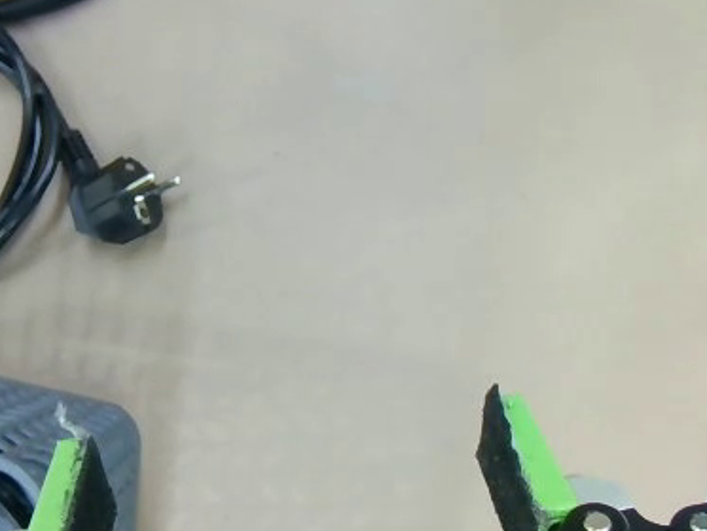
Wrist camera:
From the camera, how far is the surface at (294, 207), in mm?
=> Roughly 323mm.
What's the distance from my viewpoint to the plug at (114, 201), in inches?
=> Roughly 11.6in.
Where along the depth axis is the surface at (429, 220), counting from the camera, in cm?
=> Roughly 32.2cm.
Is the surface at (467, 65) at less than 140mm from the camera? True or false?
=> False.
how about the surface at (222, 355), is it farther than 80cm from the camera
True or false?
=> False.
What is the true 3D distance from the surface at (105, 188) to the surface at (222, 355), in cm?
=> Roughly 9.7cm.
